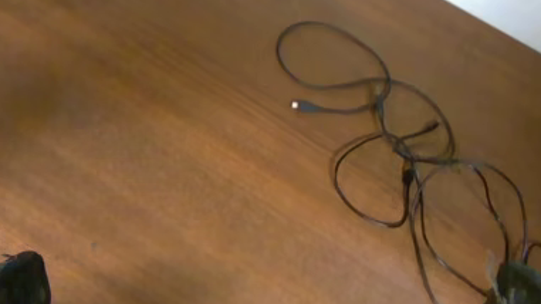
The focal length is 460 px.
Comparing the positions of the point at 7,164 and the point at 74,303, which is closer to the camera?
the point at 74,303

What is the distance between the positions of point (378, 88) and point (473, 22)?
0.902 feet

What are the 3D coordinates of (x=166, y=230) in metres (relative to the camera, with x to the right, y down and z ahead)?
(-0.109, 0.082, 0.495)

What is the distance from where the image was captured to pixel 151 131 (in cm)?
54.3

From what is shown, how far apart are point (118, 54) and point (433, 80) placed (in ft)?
1.505

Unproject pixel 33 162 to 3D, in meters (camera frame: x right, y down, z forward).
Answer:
(-0.252, 0.011, 0.494)

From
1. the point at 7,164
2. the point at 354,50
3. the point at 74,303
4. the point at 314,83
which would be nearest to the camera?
the point at 74,303

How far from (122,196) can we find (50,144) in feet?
0.331

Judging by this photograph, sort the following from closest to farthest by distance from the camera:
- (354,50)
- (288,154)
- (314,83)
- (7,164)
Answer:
1. (7,164)
2. (288,154)
3. (314,83)
4. (354,50)

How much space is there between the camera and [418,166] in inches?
24.06

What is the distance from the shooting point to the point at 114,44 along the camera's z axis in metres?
0.586

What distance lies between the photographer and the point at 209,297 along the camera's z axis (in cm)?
47.4

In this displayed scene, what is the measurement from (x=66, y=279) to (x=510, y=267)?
444mm

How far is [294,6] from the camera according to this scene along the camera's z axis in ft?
2.299

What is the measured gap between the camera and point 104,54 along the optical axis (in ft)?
1.889

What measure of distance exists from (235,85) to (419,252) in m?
0.306

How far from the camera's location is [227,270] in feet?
1.608

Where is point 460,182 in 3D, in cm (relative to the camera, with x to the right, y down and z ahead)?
(25.4, 4.0, 61.6)

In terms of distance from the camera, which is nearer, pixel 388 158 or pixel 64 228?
pixel 64 228

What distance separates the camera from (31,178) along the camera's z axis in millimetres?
485

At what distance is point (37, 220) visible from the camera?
0.468 metres

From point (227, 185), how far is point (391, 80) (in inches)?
11.93

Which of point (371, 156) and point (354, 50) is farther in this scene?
point (354, 50)
